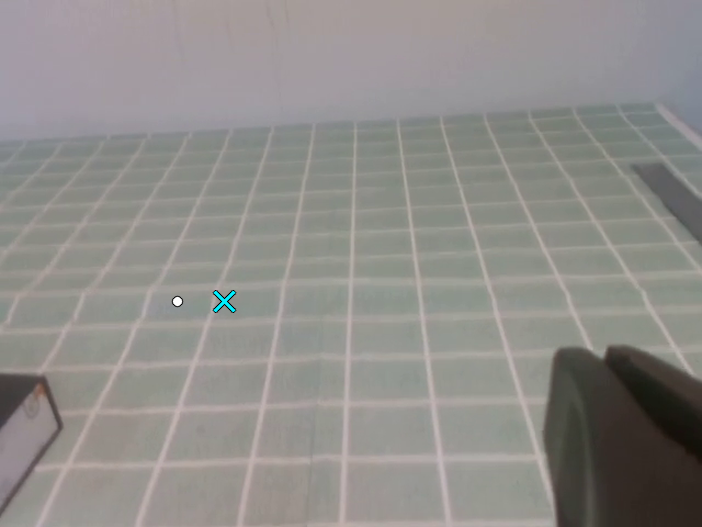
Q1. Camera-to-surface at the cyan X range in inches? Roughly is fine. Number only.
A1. 19

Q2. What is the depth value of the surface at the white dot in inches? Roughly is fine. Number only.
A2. 20

